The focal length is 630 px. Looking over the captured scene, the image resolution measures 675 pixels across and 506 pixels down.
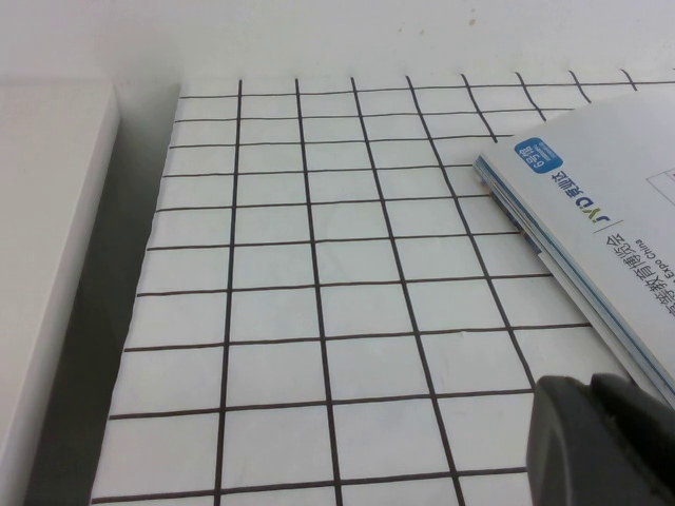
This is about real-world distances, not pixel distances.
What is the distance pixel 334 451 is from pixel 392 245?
0.498ft

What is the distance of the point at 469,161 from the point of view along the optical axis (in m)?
0.472

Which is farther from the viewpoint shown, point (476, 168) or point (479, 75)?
point (479, 75)

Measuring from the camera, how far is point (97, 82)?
0.565 meters

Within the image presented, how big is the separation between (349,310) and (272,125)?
0.219 metres

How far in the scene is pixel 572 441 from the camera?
0.288 feet

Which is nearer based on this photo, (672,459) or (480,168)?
(672,459)

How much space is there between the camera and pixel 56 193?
0.435m

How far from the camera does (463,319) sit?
344 mm

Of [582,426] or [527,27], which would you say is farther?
[527,27]

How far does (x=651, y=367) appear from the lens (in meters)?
0.303

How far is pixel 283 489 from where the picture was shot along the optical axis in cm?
26.7

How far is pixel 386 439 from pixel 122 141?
432 mm

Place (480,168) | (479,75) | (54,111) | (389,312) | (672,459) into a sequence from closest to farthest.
(672,459)
(389,312)
(480,168)
(54,111)
(479,75)

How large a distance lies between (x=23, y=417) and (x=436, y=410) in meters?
0.194

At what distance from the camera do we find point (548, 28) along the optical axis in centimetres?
56.9

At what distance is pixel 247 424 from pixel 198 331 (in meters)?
0.066

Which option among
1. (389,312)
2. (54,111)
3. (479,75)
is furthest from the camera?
(479,75)

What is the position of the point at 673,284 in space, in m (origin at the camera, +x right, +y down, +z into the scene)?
(0.171, 0.011, 0.324)

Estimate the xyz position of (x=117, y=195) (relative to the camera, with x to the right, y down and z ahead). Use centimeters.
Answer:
(-21.6, -6.6, 64.0)

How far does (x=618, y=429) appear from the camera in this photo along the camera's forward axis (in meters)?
0.090

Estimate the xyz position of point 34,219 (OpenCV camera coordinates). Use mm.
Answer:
(-191, -27, 411)

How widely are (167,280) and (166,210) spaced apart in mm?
71
